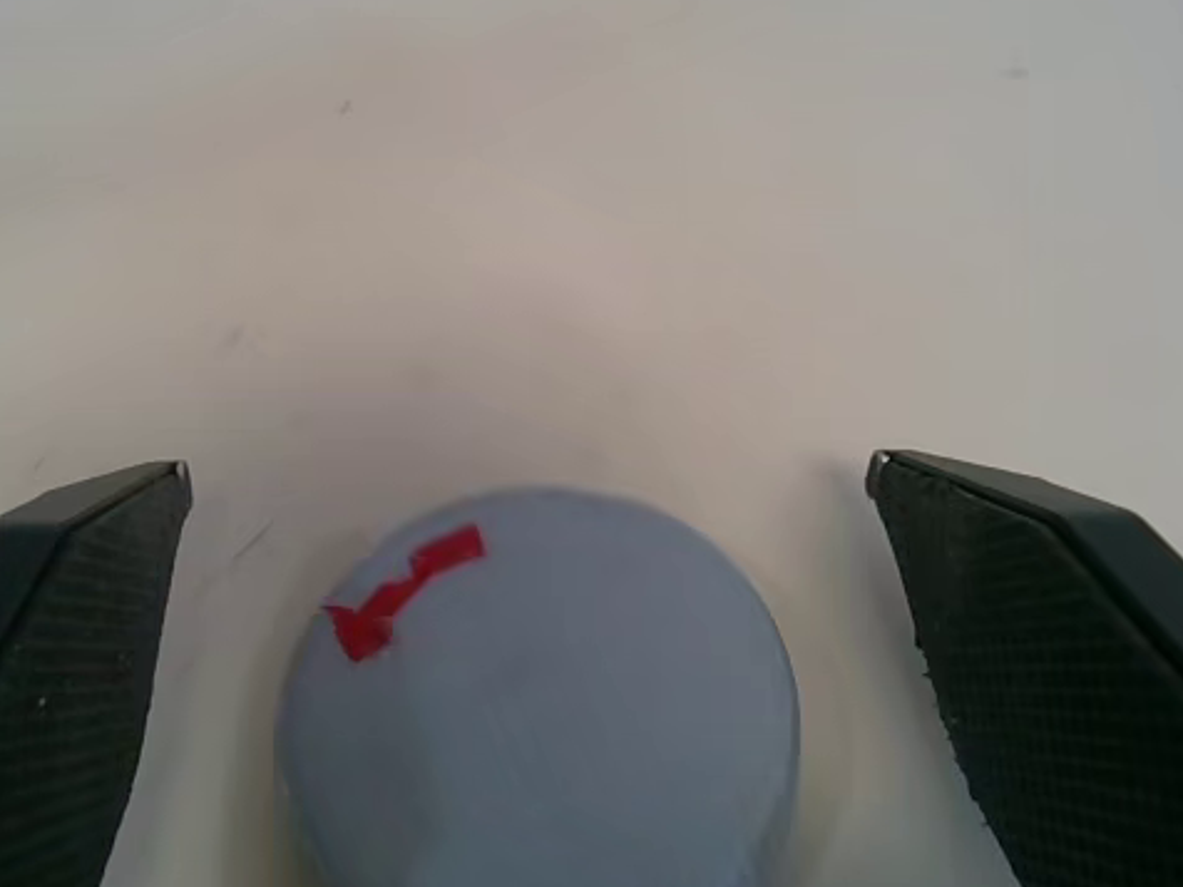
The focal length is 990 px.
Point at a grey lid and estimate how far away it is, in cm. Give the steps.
Position in the image: (538, 744)
Endpoints: (277, 749), (799, 749)
Size in the image = 799 - 277 = 522 px
Real size ~ 4.2 cm
Depth = focal length * real size / size in the image = 990 * 4.2 / 522 = 8.0 cm
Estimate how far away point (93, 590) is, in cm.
7.4
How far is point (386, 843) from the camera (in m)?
0.074
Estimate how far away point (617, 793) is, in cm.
7.4
